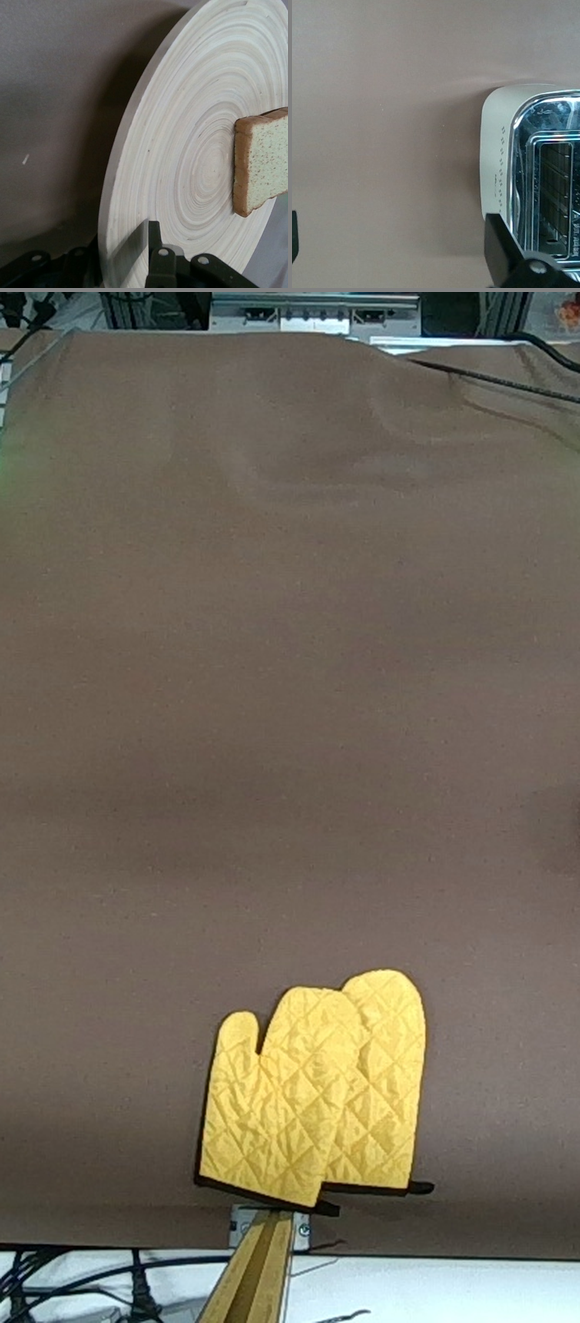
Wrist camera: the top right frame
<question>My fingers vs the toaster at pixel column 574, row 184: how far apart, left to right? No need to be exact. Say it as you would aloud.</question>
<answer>right: one hundred ninety-three millimetres</answer>
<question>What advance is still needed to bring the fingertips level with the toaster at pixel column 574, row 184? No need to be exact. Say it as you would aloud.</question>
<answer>one hundred eighty-seven millimetres</answer>
